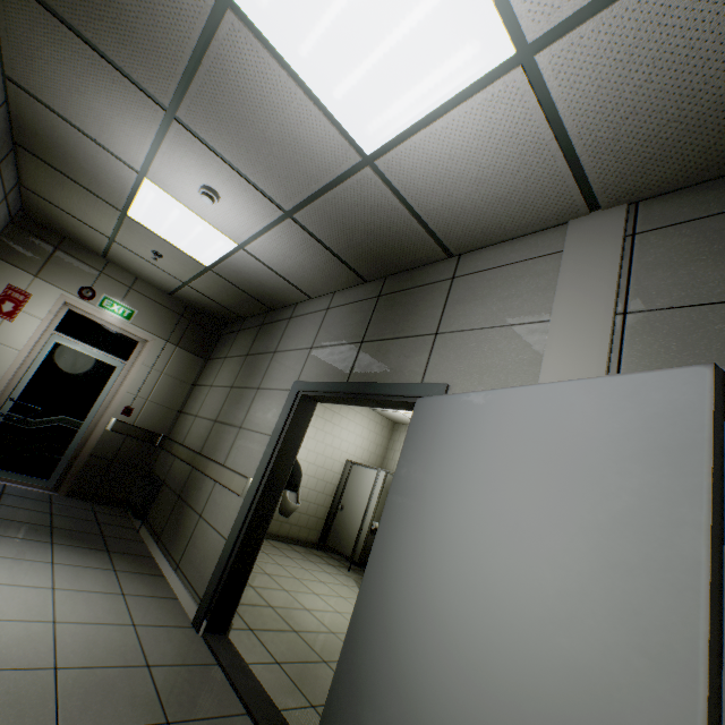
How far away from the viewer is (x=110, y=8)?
6.39ft

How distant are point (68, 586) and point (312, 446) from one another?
16.8 feet

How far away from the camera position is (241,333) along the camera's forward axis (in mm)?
5656

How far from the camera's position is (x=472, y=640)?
1254 millimetres

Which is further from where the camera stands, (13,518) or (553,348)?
(13,518)

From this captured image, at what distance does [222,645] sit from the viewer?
2.77 meters

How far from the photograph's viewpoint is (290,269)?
12.7ft

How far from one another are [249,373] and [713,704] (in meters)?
4.53

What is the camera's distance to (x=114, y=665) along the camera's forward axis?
86.0 inches

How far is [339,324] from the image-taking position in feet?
11.9

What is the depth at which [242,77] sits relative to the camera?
2.06 m

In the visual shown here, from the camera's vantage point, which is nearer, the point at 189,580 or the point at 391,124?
the point at 391,124

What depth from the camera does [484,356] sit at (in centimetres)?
221

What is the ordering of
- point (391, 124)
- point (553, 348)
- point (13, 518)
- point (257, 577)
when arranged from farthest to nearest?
point (257, 577), point (13, 518), point (391, 124), point (553, 348)

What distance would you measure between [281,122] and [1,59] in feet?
7.09

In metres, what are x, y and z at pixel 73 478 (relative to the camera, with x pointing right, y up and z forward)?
(-4.12, -1.65, 5.16)

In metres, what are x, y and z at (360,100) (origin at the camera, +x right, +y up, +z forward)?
(-0.01, 1.41, 1.95)

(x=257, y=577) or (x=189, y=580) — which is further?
(x=257, y=577)

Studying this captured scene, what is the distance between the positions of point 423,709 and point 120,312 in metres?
6.18

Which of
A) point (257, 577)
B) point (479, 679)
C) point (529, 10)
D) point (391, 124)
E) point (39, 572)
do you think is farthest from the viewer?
point (257, 577)

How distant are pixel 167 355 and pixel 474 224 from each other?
5419 millimetres

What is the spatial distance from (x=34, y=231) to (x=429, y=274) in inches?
219

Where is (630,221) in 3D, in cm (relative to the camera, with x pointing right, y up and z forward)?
(144, 76, 195)
